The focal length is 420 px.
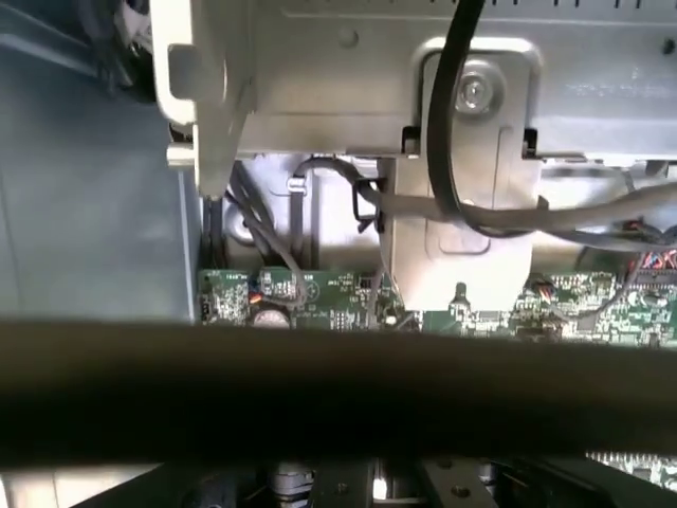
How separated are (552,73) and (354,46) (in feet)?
0.207

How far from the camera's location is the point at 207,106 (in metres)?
0.080

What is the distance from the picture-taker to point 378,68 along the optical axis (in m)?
0.129

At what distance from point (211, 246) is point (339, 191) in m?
0.078

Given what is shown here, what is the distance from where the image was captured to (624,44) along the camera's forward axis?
129 millimetres

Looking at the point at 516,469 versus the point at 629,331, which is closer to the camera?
the point at 516,469

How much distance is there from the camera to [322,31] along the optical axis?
0.126m

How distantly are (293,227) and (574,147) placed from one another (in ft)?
0.472

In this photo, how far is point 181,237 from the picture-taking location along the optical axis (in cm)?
21.8

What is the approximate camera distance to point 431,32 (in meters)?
0.126

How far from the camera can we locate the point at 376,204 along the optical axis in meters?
0.146

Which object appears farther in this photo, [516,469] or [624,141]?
[624,141]

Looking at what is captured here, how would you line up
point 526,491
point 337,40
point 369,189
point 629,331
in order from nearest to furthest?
point 526,491 → point 337,40 → point 369,189 → point 629,331

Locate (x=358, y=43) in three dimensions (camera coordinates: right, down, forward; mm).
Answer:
(6, -66, 127)

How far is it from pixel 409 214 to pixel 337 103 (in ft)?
0.137

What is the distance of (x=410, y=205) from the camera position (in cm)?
13.0

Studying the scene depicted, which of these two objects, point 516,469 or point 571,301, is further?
point 571,301

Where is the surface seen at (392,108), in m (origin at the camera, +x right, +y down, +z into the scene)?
(0.017, -0.048, 0.132)

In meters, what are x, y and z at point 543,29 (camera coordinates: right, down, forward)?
(0.063, -0.071, 0.128)

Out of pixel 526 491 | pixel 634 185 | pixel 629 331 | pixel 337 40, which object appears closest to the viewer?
pixel 526 491

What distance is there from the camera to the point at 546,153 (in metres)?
0.137

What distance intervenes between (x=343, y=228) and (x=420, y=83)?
0.373ft

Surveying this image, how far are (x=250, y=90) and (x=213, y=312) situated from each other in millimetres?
142
